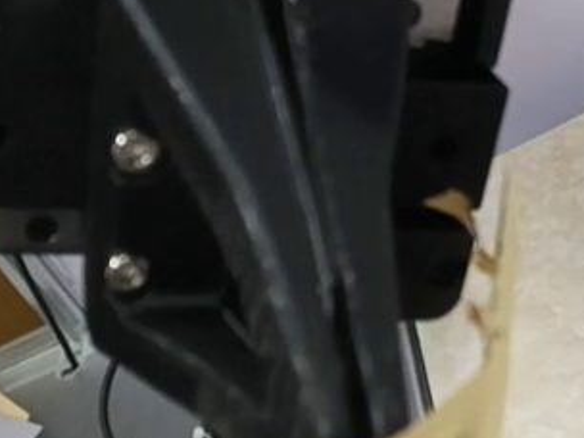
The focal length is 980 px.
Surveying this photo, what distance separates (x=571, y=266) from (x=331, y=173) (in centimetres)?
52.0

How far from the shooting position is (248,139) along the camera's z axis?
0.120m

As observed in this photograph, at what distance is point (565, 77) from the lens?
2.504 feet

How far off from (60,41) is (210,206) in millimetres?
45

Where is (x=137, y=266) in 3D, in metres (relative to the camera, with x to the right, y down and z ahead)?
(-0.024, 0.007, 0.152)

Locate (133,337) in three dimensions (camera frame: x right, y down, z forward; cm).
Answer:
(-2.4, 1.8, 14.9)

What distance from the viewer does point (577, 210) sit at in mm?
647

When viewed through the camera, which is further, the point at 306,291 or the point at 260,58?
the point at 260,58

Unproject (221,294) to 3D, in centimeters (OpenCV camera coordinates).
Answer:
(-1.1, 1.2, 15.7)

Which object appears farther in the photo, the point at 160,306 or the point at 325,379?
the point at 160,306

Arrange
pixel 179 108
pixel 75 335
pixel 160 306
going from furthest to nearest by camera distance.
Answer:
pixel 75 335 > pixel 160 306 > pixel 179 108

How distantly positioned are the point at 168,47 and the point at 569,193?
0.580m

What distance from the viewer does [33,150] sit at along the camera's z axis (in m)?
0.159

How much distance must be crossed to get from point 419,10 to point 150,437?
57.1cm

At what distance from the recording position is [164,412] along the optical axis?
2.334 feet

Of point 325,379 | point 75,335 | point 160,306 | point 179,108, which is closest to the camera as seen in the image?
point 325,379

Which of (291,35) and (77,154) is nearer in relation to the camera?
(291,35)

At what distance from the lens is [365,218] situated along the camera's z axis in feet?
0.377

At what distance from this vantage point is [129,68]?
0.437 ft

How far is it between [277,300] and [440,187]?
3.18 inches

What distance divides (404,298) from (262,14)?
0.221ft

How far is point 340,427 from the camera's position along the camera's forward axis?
0.100 metres

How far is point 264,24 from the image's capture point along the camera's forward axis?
0.447ft
